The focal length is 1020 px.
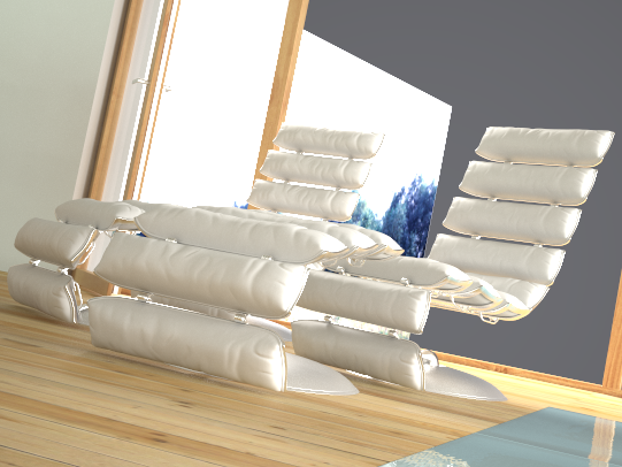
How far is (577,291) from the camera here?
455 cm

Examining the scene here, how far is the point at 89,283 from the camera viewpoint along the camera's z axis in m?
5.06

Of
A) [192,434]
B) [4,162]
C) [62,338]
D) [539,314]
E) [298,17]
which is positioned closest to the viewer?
[192,434]

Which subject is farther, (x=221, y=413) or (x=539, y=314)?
(x=539, y=314)

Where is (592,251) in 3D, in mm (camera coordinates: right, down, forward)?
(1281, 82, 4549)

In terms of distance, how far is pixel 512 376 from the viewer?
450cm

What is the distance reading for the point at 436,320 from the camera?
479cm

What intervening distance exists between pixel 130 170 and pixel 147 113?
0.27 m

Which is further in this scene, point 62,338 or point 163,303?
point 163,303

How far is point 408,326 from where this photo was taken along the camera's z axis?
9.56 ft

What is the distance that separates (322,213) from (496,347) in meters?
1.03

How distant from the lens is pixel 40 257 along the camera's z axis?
3344 mm

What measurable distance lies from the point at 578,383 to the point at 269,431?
9.76ft

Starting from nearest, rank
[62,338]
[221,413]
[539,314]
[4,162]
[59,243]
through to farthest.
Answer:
[221,413] < [62,338] < [59,243] < [539,314] < [4,162]

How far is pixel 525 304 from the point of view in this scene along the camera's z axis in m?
3.25

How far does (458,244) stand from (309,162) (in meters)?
1.20

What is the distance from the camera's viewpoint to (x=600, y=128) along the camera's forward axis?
459 centimetres

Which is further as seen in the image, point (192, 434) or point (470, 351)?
point (470, 351)

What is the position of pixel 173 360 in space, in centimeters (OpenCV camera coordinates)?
(-32, 30, 242)

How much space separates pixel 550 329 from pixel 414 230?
2.63 feet

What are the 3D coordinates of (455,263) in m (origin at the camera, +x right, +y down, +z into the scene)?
(0.52, 0.11, 3.61)

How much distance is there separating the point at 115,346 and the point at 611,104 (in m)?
2.92

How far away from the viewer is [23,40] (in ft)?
18.6
